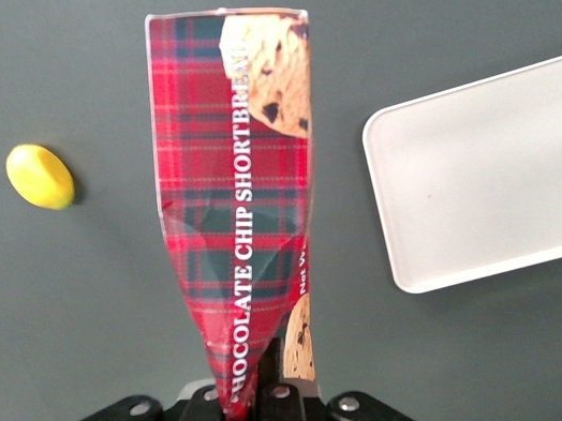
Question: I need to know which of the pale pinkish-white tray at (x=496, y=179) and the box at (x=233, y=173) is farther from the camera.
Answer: The pale pinkish-white tray

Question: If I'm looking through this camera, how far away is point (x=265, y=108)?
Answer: 105 millimetres

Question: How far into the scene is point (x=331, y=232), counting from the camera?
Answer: 567 millimetres

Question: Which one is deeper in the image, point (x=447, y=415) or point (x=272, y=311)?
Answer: Point (x=447, y=415)

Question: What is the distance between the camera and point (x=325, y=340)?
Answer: 634 millimetres

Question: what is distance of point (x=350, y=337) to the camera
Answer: 634 millimetres

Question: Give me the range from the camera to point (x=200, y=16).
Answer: 102 millimetres

